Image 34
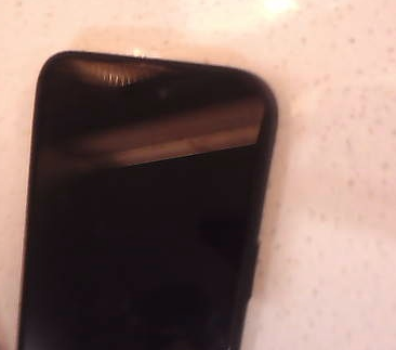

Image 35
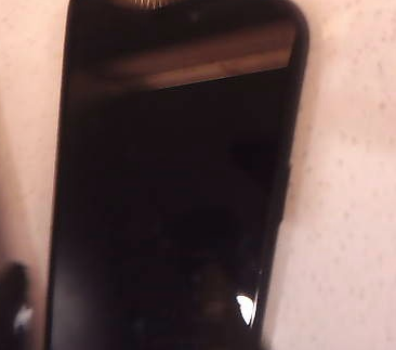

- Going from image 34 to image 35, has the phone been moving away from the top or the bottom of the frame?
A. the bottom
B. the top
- A.
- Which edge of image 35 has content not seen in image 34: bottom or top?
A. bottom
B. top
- A.
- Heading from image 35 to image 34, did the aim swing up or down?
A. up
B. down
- A.
